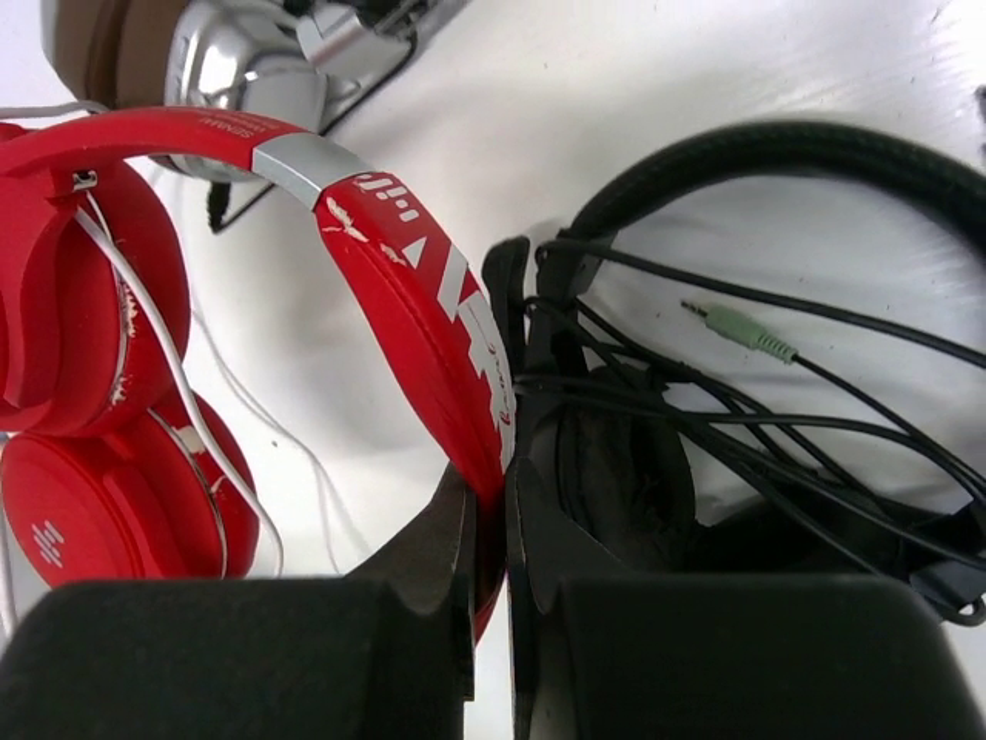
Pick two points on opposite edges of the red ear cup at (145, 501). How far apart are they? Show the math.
Actual span ≈ 6.6 cm
Edges: (15, 533), (227, 481)
Apparent span = √((227 - 15)² + (533 - 481)²) = 218 px
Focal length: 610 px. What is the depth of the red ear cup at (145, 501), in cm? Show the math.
Distance = focal length · actual span / apparent span = 610 · 6.6 / 218 = 18.5 cm
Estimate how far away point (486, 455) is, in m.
0.117
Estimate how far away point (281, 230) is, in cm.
30.7
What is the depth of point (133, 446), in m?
0.185
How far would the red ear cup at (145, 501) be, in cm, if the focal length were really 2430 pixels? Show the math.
Distance = focal length · actual span / apparent span = 2430 · 6.6 / 218 = 73.6 cm
